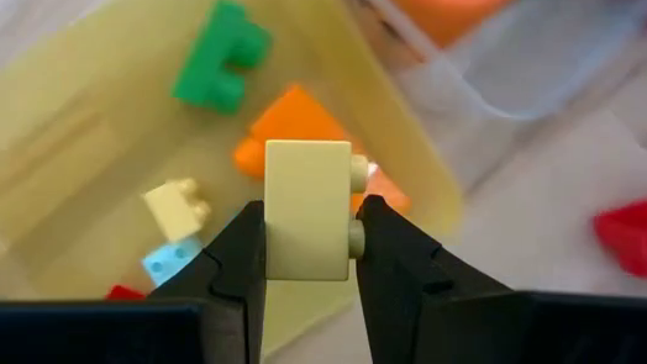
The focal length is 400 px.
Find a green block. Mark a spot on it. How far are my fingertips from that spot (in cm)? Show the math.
Where the fingertips would meet: at (304, 215), depth ≈ 11.0 cm
Green block: at (232, 43), depth ≈ 22.6 cm
Ahead = object depth - fingertip depth = 22.6 - 11.0 = 11.6 cm
Right of the fingertips ≈ -3.0 cm
Down from the fingertips ≈ -7.7 cm
Total distance = sqrt(ahead^2 + right^2 + down^2) = sqrt(11.6^2 + (-3.0)^2 + (-7.7)^2) = 14.2 cm
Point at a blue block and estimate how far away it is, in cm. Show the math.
Pixel: (172, 257)
Opposite edges: (149, 273), (198, 240)
Size in pixels = sqrt((198 - 149)^2 + (273 - 240)^2) = 59 px
True size ≈ 3.4 cm
Depth = focal length * true size / size in pixels = 400 * 3.4 / 59 = 23.1 cm
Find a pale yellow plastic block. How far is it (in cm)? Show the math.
Pixel: (315, 172)
Opposite edges: (313, 279), (317, 141)
Size in pixels = sqrt((317 - 313)^2 + (279 - 141)^2) = 138 px
True size ≈ 3.1 cm
Depth = focal length * true size / size in pixels = 400 * 3.1 / 138 = 9.0 cm
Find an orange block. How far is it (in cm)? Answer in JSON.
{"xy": [295, 119], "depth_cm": 22.5}
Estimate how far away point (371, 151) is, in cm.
25.8
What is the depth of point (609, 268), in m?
0.259
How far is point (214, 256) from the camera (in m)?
0.072
